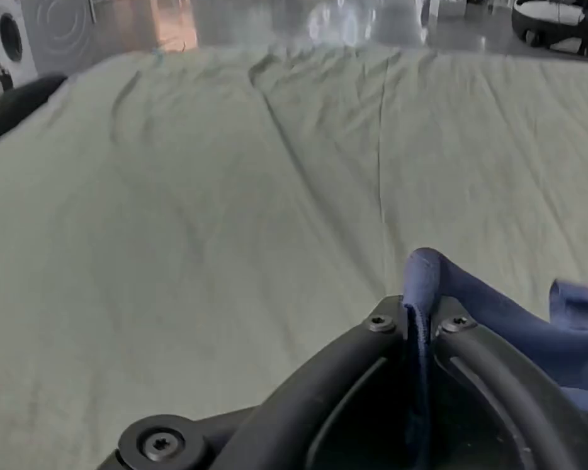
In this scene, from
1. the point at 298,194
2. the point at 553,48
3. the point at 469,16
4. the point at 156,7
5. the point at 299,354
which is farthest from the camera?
the point at 156,7

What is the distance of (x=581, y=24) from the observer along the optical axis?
5.138 ft

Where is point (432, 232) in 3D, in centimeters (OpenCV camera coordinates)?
(15.0, 0.0, 37.6)

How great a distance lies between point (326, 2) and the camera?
3.253 metres

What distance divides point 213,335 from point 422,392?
10.76 inches

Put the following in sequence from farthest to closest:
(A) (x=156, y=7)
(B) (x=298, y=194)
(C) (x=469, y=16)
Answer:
(A) (x=156, y=7), (C) (x=469, y=16), (B) (x=298, y=194)

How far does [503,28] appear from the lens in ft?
7.360

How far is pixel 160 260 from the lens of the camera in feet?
1.338

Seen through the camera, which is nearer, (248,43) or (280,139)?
(280,139)

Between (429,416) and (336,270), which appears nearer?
(429,416)

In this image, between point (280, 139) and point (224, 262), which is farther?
point (280, 139)

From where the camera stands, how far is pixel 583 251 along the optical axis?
1.022 ft

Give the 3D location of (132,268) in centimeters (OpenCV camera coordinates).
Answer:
(-18.8, 4.6, 40.3)

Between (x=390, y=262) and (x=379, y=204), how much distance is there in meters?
0.087

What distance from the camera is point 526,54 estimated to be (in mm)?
1839

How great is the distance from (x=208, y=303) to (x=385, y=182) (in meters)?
0.257

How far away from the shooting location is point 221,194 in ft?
1.542

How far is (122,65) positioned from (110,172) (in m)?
0.548

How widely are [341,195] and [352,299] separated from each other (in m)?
0.148

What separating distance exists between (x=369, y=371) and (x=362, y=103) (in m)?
0.578

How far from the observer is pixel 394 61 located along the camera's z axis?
0.707 metres

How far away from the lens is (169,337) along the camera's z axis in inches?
13.46

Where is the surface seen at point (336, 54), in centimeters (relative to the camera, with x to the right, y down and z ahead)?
(8.3, -41.8, 76.4)
